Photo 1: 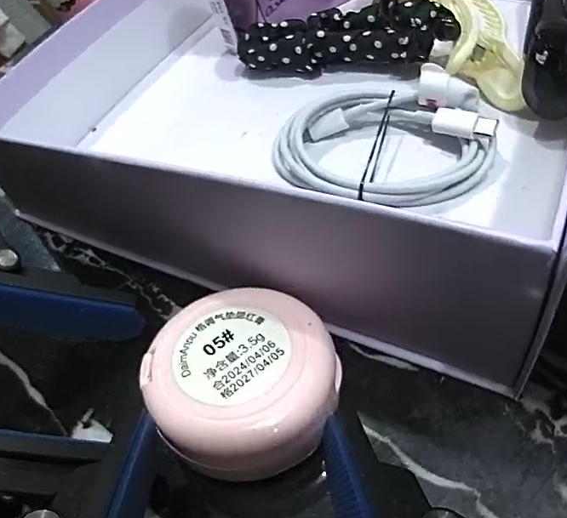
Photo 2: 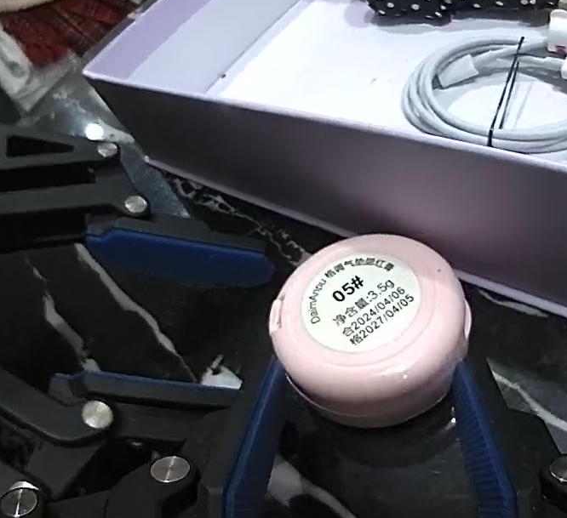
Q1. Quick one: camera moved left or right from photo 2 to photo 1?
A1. right

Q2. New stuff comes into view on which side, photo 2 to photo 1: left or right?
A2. right

